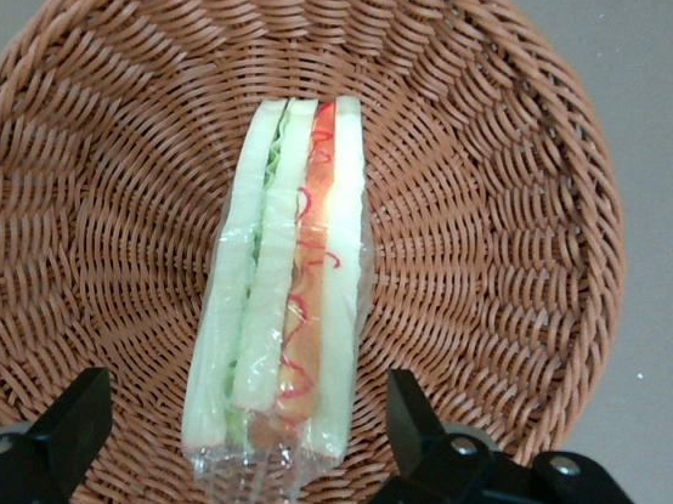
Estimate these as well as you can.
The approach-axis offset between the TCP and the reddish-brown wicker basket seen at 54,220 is 8.2 centimeters.
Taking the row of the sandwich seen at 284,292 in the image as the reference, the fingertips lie below it.
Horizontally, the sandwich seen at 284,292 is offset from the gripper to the right.
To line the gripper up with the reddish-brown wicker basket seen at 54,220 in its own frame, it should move 10.5 centimeters to the left and 4.2 centimeters up.
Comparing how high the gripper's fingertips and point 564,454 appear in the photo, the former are higher.
